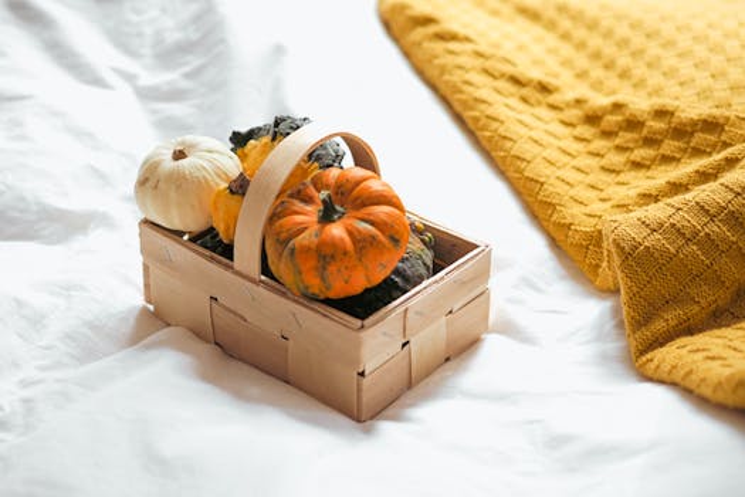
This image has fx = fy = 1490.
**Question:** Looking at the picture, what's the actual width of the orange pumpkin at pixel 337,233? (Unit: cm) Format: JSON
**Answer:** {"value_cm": 9.3}

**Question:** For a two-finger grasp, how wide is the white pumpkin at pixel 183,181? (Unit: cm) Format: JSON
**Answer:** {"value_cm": 7.3}

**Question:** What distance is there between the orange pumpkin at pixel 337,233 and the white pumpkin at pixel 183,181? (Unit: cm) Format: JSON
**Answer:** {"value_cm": 13.2}

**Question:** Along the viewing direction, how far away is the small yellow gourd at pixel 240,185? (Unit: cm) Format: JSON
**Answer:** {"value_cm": 99.6}

